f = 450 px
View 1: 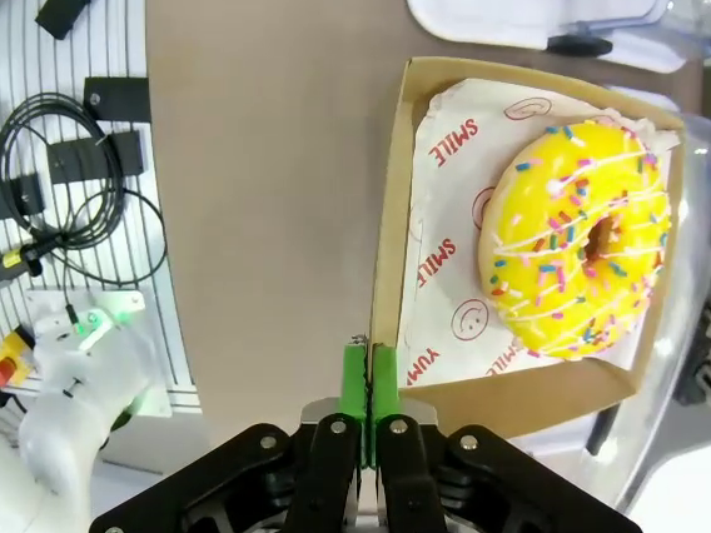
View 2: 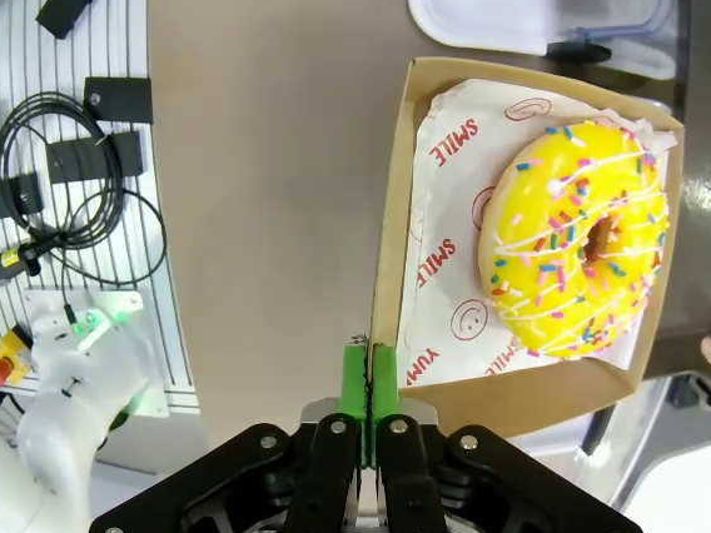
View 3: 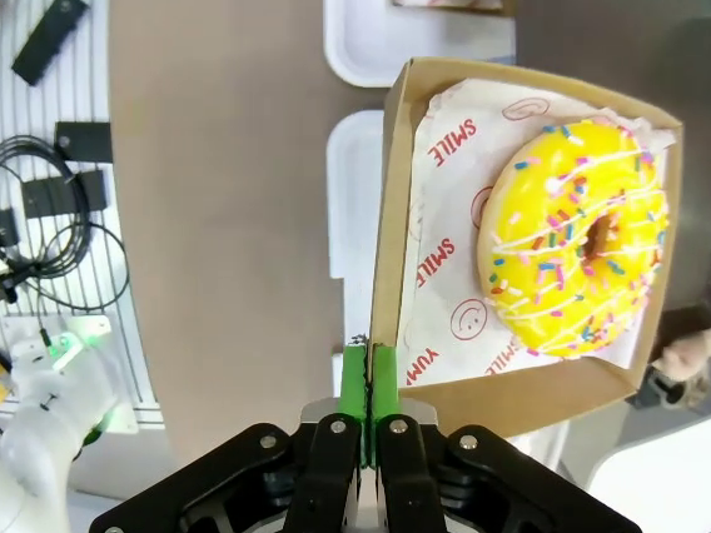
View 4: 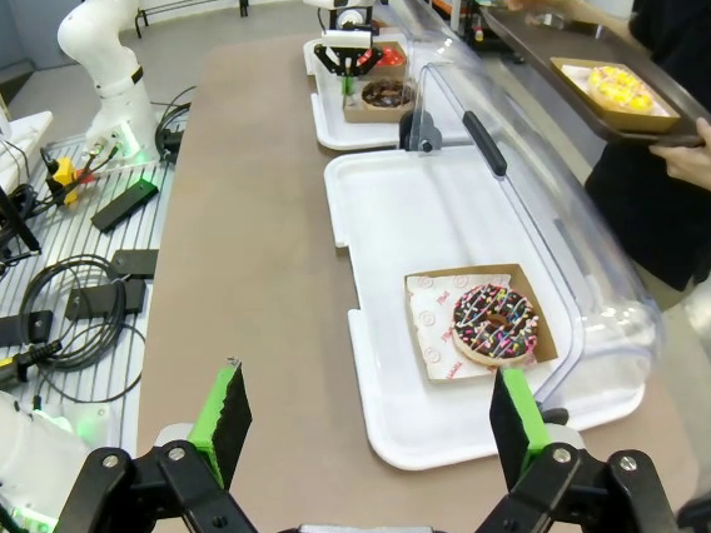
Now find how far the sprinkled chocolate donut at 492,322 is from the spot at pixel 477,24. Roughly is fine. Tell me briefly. Around 2890 mm.
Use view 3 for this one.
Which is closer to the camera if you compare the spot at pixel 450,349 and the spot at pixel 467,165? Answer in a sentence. The spot at pixel 467,165 is the nearer one.
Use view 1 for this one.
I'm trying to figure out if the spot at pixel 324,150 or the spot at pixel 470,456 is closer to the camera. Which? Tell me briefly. Going with the spot at pixel 470,456.
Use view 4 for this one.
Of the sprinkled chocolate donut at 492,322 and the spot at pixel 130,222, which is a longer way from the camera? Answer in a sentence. The spot at pixel 130,222 lies farther out.
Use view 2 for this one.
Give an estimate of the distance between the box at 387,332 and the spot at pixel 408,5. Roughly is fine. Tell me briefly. Best guess: 335 mm.
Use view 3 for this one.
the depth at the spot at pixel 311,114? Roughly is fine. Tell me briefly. Close to 464 mm.
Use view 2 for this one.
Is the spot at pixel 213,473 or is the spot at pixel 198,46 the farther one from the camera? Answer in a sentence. It would be the spot at pixel 198,46.
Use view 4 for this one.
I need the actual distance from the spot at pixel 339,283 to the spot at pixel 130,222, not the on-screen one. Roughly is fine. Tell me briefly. 530 mm or so.
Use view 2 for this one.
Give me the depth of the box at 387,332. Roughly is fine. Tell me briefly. Maybe 153 mm.
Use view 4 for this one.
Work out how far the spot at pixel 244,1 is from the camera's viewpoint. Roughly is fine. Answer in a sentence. The spot at pixel 244,1 sits about 3279 mm away.
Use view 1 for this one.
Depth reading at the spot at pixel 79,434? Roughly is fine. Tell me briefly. About 459 mm from the camera.
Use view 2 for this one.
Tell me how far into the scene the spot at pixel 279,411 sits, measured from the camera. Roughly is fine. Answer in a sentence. The spot at pixel 279,411 sits about 530 mm away.
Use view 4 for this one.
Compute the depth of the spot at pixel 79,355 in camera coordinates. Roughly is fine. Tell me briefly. Around 626 mm.
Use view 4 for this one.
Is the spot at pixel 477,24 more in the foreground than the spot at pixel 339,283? No.
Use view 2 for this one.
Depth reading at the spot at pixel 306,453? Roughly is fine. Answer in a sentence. That's 105 mm.
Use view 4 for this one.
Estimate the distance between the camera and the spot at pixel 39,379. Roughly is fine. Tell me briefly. 591 mm, roughly.
